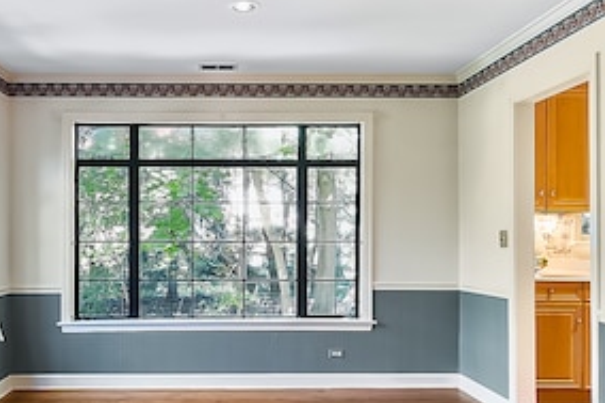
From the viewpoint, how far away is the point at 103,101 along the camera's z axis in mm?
5697

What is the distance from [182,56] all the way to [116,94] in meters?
0.90

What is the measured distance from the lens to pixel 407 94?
235 inches

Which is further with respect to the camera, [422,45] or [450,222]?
[450,222]

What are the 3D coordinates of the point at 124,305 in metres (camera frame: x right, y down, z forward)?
(-1.56, 0.91, 5.71)

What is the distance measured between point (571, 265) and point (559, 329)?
859 millimetres

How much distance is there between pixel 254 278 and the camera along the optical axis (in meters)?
5.85

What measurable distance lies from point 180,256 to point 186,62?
1632 millimetres

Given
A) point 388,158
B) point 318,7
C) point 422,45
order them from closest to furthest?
point 318,7, point 422,45, point 388,158

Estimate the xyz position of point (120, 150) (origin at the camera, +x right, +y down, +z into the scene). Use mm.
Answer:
(-1588, -437, 5752)

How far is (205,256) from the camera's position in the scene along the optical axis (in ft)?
19.0

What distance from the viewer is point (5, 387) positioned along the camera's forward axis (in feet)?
17.5

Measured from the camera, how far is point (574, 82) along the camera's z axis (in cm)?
426

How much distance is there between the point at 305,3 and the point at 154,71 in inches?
78.3

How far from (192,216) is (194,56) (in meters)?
1.39

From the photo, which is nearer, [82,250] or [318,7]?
[318,7]

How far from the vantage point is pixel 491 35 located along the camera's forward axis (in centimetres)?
482

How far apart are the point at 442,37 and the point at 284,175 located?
180 centimetres

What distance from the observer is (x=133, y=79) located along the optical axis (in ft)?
18.7

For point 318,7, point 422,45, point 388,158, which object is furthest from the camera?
point 388,158

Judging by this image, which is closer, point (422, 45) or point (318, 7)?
point (318, 7)

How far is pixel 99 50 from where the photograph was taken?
4.90 metres

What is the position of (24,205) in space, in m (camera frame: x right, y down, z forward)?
(-2.38, 0.04, 5.56)
